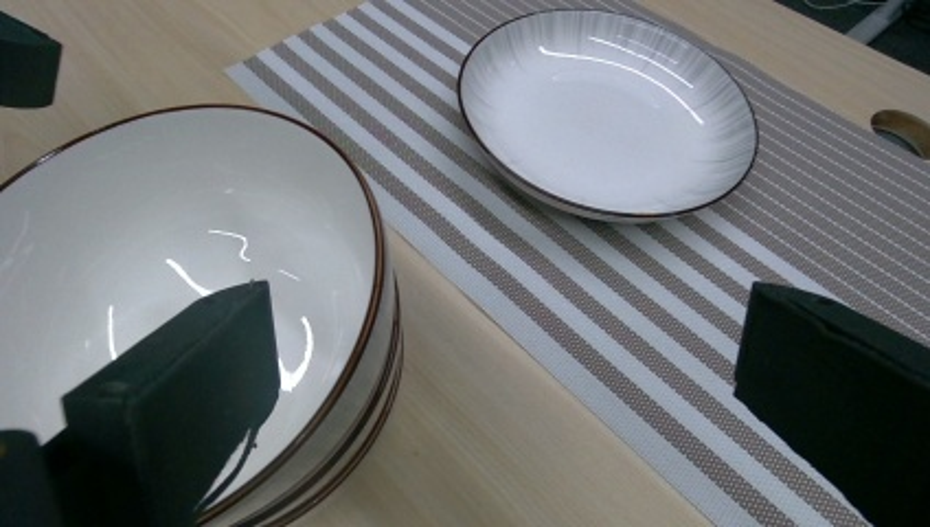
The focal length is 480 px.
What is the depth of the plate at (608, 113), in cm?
29.7
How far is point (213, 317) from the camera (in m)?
0.069
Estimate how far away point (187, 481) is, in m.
0.062
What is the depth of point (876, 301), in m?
0.264
